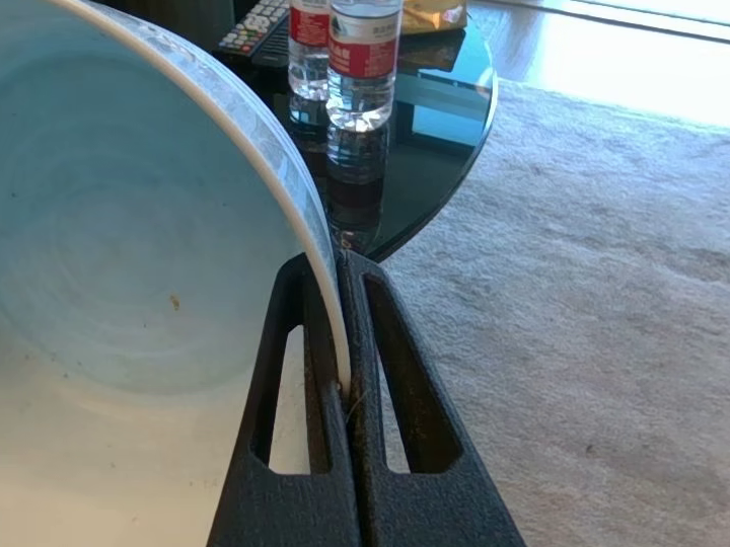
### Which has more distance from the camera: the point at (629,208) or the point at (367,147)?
the point at (629,208)

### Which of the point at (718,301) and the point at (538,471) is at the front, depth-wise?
the point at (538,471)

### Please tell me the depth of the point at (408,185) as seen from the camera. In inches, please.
24.0 inches

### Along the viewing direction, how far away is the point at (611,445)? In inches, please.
36.8 inches

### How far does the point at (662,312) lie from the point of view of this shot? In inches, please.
44.3 inches

